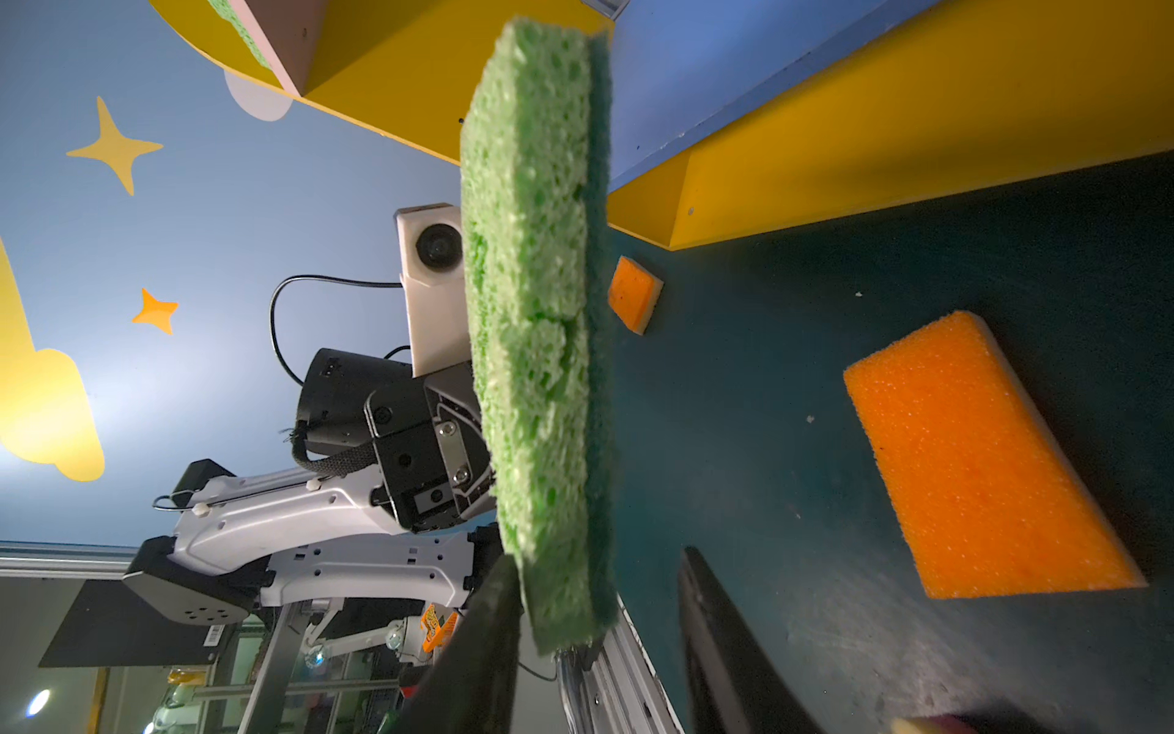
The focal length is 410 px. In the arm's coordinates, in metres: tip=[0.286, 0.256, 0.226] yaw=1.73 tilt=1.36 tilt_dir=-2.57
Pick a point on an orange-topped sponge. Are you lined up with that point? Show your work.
Orange-topped sponge: at (1004, 528)
Where the gripper would land if lowered vertically: (1033, 607)
Gap right in the picture ≈ 0.011 m (measured parallel to the ground, though from here the point appears left of the landing spot)
Gap up in the picture ≈ 0.025 m
Picture right, in the arm's axes = (cos(yaw), sin(yaw)) = (cos(1.73), sin(1.73)) = (-0.159, 0.987)
Picture up, in the arm's axes = (-sin(yaw), cos(yaw)) = (-0.987, -0.159)
Move = gap right * picture right + gap up * picture up = 0.011 * (-0.159, 0.987) + 0.025 * (-0.987, -0.159) = (-0.026, 0.007) m
Target = tip + move = (0.286, 0.256) + (-0.026, 0.007) = (0.260, 0.263) m
Length of the move = sqrt((-0.026)^2 + 0.007^2) = 0.027 m
Lined up (within 0.02 m)? 0.027 >= 0.02, so no
